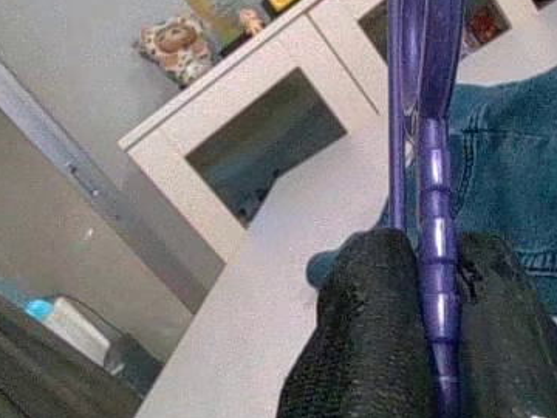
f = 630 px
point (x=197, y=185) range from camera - 105 cm.
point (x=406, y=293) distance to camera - 7 cm.
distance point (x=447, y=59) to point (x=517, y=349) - 4 cm.
